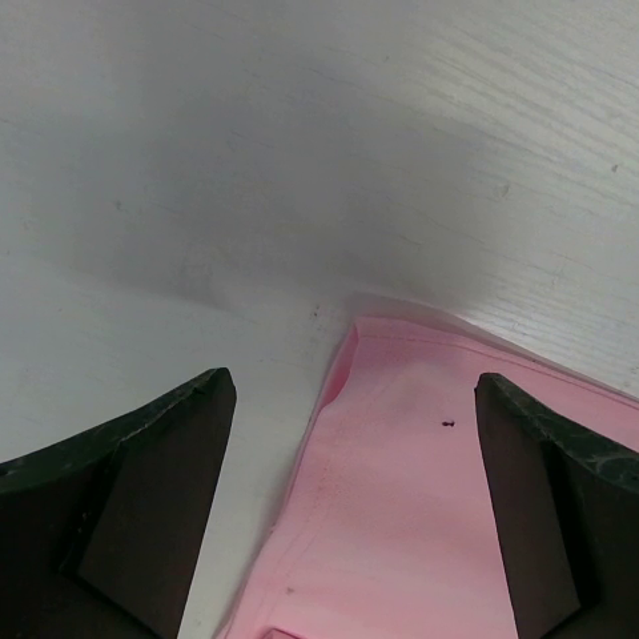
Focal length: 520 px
The pink cloth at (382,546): left or right of the hand?
right
Give the depth of the pink cloth relative to the camera. (Unit: centimetres)
22.0
